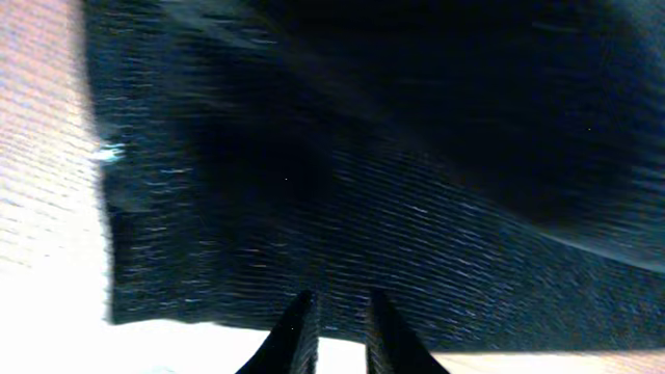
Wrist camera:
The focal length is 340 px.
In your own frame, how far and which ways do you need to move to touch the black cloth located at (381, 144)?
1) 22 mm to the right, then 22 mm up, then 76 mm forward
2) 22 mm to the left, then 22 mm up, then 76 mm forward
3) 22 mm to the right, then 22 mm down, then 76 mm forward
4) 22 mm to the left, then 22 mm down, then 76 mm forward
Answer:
1
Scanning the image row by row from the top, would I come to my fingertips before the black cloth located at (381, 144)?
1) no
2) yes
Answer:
1
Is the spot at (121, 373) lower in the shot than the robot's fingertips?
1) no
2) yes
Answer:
2
